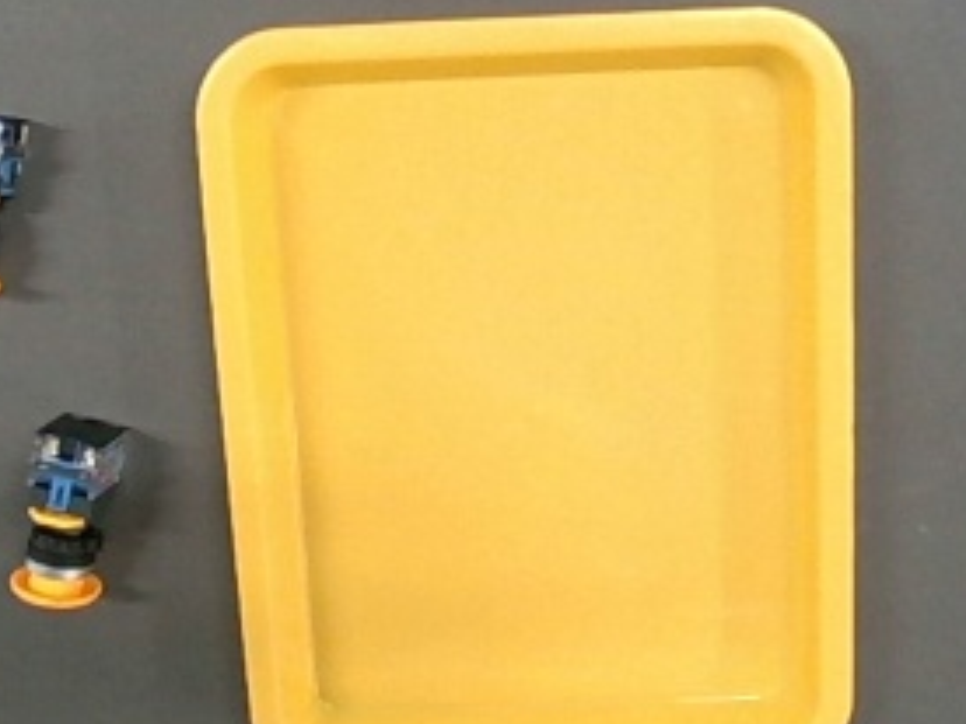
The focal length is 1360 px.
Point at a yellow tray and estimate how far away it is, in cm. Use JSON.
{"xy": [533, 257], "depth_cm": 58.7}
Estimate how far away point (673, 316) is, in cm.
59.1
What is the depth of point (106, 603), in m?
0.627
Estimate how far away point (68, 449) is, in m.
0.587
